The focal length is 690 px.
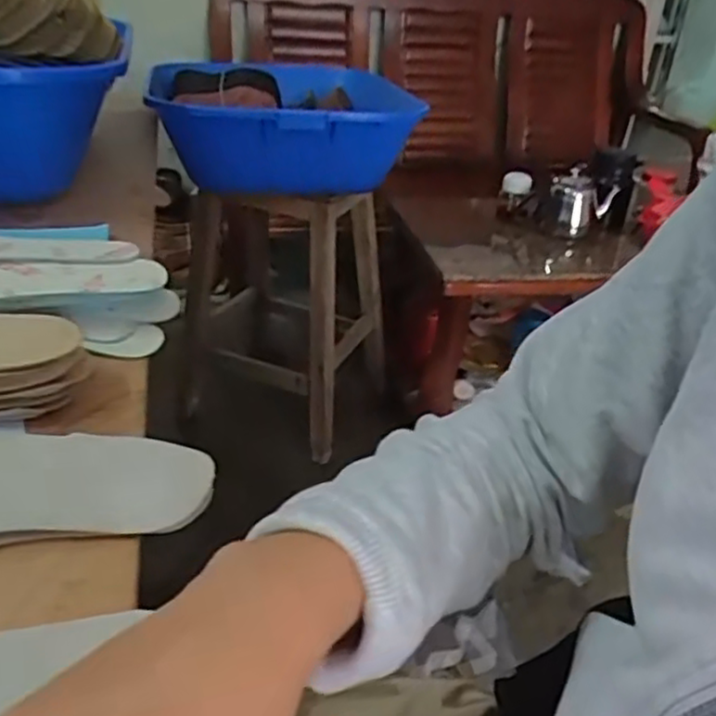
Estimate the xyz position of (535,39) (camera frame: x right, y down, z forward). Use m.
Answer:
(0.537, -0.963, 2.100)

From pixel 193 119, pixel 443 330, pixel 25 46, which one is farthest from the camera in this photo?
pixel 443 330

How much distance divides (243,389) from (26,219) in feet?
2.33

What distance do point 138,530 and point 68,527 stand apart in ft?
0.12

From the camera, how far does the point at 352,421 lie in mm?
1548

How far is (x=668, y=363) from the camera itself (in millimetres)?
294

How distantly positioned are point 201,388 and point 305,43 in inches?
55.55

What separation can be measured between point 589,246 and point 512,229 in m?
0.16

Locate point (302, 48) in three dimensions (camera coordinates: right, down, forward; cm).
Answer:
(-17.8, -99.9, 224.4)

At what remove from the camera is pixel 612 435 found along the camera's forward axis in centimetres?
32.0

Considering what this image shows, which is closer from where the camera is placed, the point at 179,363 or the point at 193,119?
the point at 193,119

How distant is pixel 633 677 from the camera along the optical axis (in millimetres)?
242

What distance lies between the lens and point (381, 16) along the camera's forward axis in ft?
6.29

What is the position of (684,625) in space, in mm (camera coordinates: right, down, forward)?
(106, 87, 226)

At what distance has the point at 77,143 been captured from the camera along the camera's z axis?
0.83 metres

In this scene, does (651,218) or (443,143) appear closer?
(651,218)

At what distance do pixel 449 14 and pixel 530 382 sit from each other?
6.662 feet

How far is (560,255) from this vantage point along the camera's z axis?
1.47 meters

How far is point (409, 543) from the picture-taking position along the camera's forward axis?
263 millimetres

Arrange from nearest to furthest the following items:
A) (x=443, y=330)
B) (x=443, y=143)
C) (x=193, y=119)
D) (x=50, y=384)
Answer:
(x=50, y=384) → (x=193, y=119) → (x=443, y=330) → (x=443, y=143)

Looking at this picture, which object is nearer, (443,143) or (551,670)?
(551,670)

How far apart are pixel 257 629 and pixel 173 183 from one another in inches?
82.14

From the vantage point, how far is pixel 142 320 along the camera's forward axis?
0.58 metres
